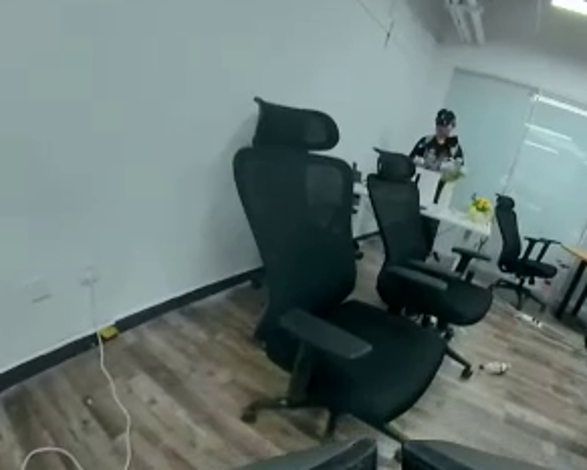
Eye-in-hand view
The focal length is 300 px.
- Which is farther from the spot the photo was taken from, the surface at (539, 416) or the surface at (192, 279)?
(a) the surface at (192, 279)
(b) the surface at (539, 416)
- a
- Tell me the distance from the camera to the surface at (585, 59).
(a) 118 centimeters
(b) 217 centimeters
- b
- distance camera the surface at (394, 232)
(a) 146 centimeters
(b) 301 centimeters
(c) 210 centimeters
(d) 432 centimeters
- a
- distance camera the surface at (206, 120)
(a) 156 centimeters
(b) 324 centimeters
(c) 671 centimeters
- a
